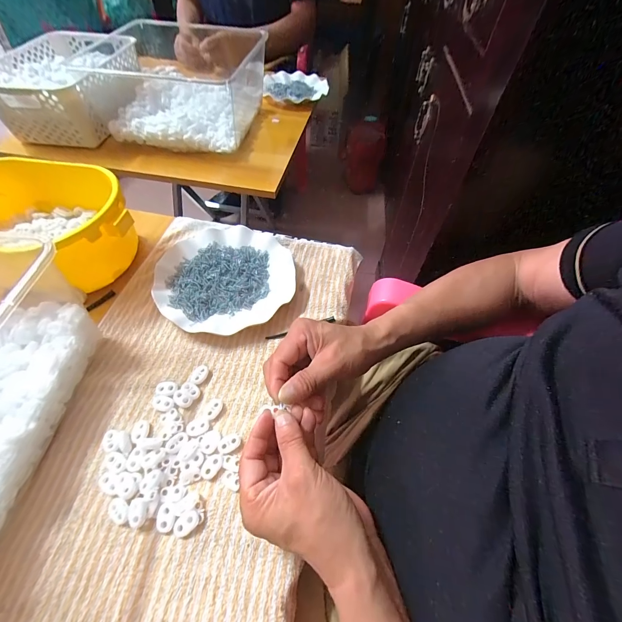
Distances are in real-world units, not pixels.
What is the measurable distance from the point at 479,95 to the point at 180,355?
0.53 metres

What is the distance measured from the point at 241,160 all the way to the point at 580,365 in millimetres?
632

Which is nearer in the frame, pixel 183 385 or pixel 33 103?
pixel 183 385

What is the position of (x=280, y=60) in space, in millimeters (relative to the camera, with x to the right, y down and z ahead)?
(-114, -940, 1123)

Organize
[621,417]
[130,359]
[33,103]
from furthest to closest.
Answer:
[33,103] > [130,359] > [621,417]

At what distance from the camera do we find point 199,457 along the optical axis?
294 millimetres

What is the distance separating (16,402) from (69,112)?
0.56m

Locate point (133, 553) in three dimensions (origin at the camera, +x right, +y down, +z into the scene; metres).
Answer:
(-0.151, 0.207, 0.256)

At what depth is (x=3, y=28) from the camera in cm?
103.7

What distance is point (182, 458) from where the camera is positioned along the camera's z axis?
0.29m

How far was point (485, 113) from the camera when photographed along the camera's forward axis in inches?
17.52

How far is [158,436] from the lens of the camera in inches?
11.98

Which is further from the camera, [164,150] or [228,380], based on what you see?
[164,150]

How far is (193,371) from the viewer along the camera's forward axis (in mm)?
343

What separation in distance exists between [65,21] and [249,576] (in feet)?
5.33

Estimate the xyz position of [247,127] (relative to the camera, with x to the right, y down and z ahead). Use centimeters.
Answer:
(-14.1, -40.9, 66.6)

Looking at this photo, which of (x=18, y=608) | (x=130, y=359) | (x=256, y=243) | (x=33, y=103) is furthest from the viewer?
(x=33, y=103)

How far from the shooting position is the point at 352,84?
1.03 meters

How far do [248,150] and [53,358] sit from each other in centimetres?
53.4

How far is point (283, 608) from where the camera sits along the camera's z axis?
0.24m

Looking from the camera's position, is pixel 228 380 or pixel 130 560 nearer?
pixel 130 560

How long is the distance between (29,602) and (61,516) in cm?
5.6

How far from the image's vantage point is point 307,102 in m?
0.77
